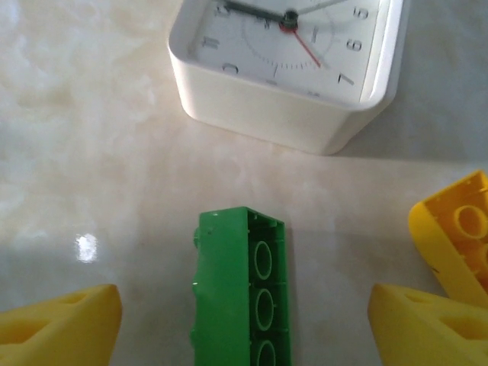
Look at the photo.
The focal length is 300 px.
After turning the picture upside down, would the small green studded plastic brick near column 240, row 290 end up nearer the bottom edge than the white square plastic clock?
no
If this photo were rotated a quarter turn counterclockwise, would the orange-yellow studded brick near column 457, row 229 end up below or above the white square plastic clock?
above
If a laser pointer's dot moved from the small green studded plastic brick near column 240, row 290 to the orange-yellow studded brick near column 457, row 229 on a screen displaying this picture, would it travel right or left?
right
